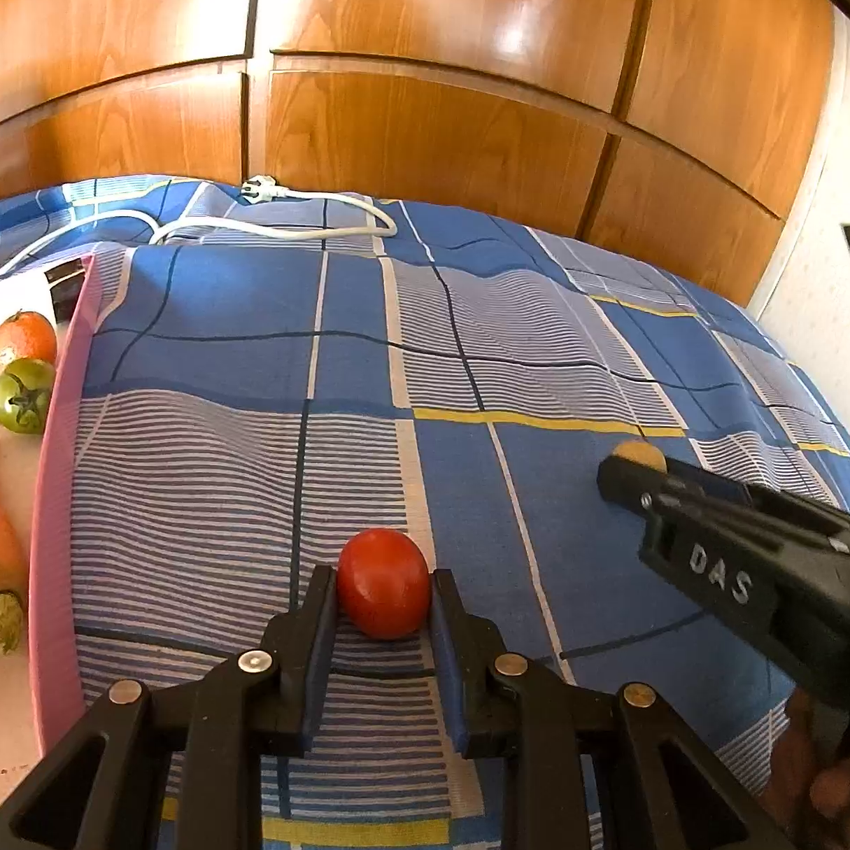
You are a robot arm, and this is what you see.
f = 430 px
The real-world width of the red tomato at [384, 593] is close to 0.025m.
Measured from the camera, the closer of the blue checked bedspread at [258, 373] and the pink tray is the pink tray.
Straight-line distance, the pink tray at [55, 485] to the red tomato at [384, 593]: 0.110m.
